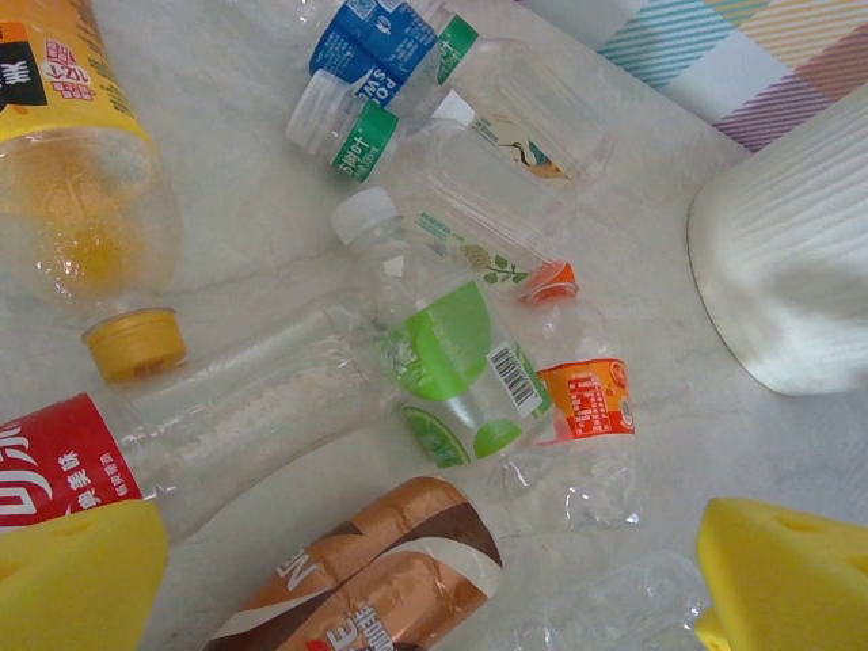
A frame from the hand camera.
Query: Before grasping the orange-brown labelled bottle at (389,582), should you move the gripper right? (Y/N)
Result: N
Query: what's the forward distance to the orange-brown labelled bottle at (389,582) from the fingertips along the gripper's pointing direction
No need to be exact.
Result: 6 centimetres
